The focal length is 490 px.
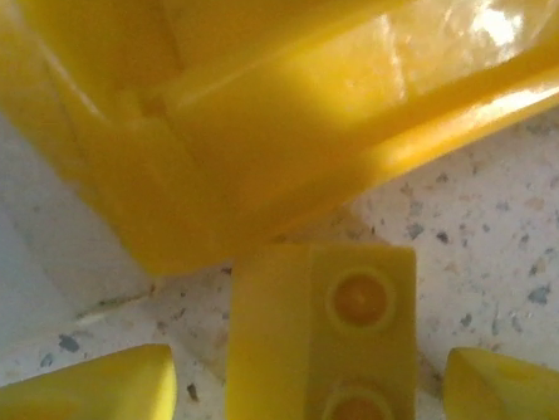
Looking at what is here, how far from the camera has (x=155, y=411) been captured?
86 mm

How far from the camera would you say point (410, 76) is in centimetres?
6.2

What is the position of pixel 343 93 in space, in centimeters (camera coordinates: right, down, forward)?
(0.8, -1.5, 6.2)

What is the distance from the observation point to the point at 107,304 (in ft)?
0.243

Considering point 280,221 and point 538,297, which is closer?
point 280,221

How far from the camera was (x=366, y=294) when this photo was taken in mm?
68

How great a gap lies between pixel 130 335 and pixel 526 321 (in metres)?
0.081

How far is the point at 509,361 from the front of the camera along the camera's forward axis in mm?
81

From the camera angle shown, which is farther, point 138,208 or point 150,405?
point 150,405

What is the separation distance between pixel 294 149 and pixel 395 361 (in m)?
0.032

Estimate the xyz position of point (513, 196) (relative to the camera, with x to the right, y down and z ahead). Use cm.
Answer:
(4.7, -0.3, 9.5)

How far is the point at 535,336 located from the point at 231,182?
6.7 cm

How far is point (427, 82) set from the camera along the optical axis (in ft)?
0.207

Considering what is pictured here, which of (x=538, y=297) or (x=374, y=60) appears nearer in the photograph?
(x=374, y=60)

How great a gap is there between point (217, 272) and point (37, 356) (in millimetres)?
44

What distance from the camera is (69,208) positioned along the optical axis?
0.061 meters

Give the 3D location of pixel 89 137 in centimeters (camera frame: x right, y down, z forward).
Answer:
(-2.1, -0.8, 5.6)

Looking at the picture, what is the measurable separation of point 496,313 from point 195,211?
63 mm

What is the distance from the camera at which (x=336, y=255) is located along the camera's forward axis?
0.231 feet

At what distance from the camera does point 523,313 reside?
0.304 ft
